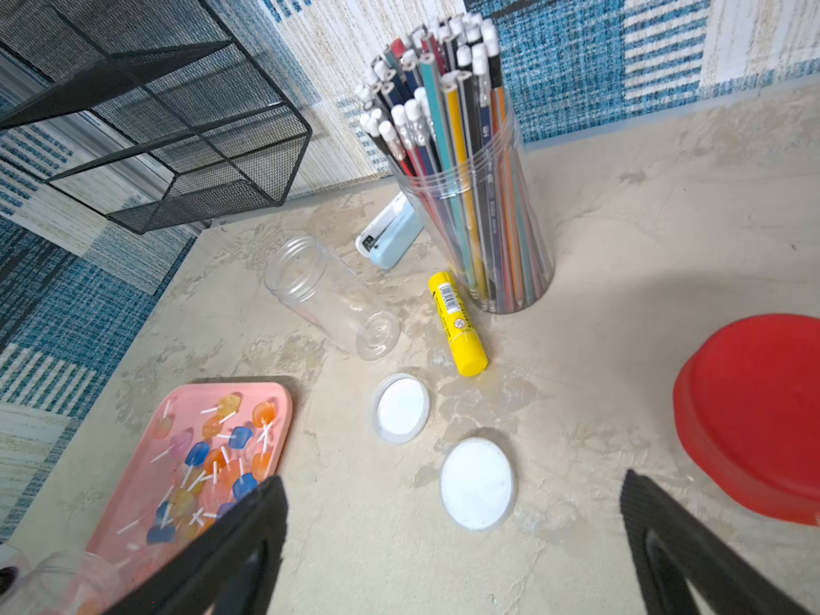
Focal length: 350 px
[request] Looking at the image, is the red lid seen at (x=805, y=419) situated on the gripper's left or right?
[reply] Right.
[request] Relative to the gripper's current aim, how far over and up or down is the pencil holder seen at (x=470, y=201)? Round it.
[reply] Right by 1 cm, then up by 5 cm.
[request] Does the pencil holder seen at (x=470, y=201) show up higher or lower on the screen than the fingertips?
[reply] Higher.
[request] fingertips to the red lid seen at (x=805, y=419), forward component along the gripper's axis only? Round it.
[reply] 3 cm.
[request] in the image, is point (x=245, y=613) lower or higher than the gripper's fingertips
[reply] Lower.
